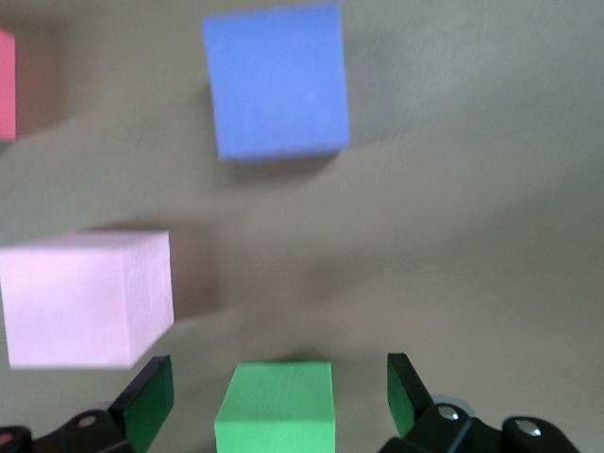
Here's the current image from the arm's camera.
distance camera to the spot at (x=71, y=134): 22 cm
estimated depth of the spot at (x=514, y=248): 23 cm
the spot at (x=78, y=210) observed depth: 23 cm
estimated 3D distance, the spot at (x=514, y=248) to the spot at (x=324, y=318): 13 cm
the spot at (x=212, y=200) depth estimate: 23 cm
